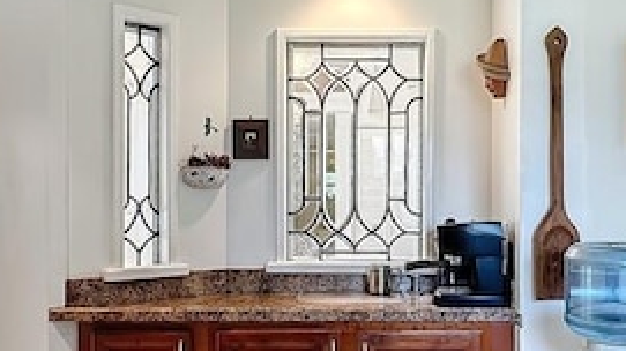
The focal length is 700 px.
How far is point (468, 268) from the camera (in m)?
2.492
